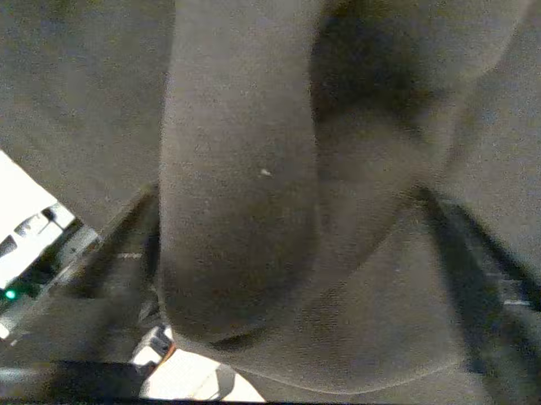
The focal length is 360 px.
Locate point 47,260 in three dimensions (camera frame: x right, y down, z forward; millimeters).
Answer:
(-427, 111, 684)

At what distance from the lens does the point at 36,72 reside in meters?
0.145

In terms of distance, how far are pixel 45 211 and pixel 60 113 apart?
0.534 m

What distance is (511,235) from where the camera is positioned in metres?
0.144

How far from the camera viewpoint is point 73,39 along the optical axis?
0.454 feet

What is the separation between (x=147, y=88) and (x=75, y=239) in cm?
62.9

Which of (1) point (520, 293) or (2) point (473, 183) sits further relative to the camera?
(2) point (473, 183)

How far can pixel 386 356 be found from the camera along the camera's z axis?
0.428 ft

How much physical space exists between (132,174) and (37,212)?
553mm

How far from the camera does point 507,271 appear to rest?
7.7 centimetres

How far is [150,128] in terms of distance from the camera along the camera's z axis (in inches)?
5.69

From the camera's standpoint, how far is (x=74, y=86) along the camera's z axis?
0.145 m

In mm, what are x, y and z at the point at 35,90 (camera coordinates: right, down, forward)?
(-97, -46, 148)

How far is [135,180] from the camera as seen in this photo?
0.496 feet

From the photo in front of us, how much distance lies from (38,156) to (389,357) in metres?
0.165

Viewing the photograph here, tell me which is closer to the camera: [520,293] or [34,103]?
[520,293]

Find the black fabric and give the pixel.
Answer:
[238, 213]
